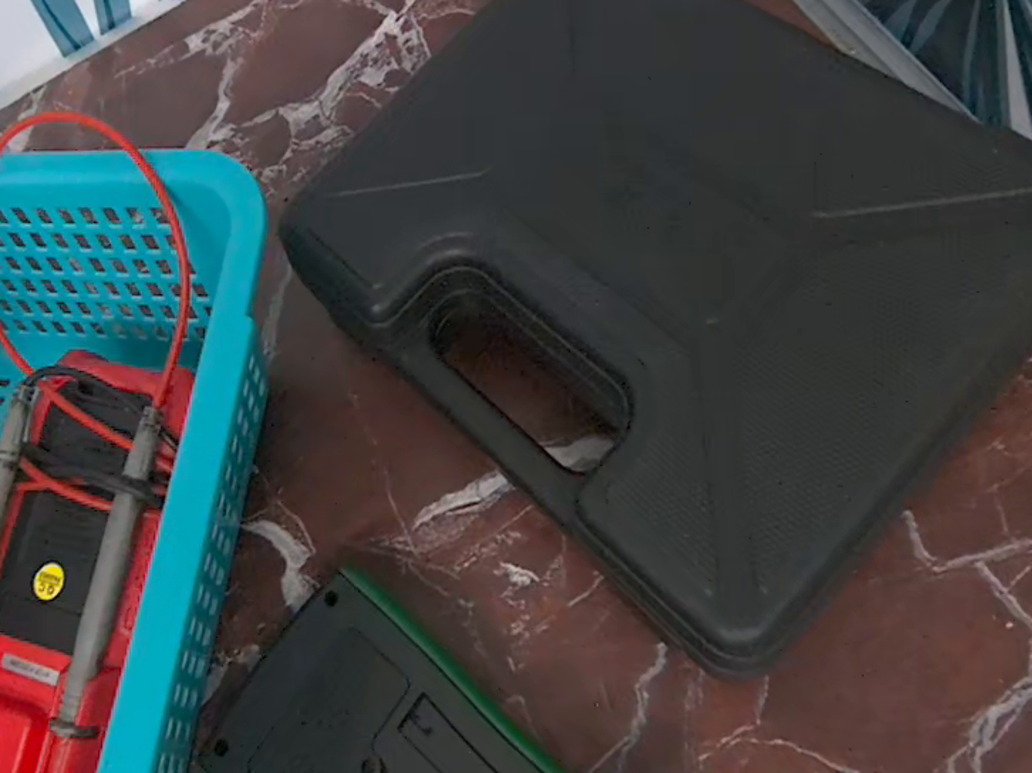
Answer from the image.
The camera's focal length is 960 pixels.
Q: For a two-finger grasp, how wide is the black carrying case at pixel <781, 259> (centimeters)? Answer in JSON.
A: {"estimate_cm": 22.6}
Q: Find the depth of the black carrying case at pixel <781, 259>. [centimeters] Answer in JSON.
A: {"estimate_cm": 31.8}
